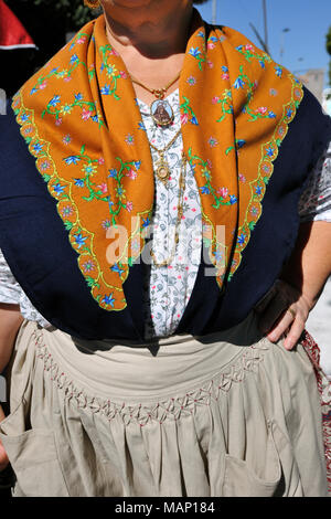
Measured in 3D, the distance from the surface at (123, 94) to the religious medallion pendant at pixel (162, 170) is 0.127m.
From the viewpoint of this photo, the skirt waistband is 0.940m away.
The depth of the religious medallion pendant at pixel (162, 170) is 0.910m.
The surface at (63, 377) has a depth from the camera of 0.995m.
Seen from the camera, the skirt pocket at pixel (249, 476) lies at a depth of 0.982m.
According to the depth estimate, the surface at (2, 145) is 0.902m from the camera.
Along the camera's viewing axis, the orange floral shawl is 0.883m out.
